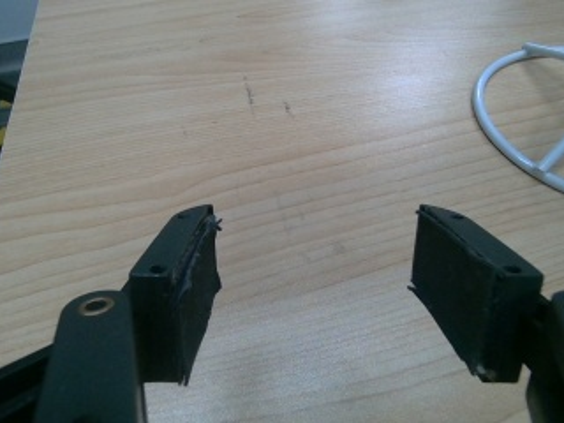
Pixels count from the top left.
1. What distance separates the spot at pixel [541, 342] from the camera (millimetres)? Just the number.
67
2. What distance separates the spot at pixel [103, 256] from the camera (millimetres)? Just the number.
175
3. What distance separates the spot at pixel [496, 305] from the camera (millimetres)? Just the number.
72
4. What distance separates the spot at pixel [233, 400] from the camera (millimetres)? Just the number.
138
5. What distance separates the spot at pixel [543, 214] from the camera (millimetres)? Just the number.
183
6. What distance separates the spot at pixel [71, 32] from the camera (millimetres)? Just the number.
292
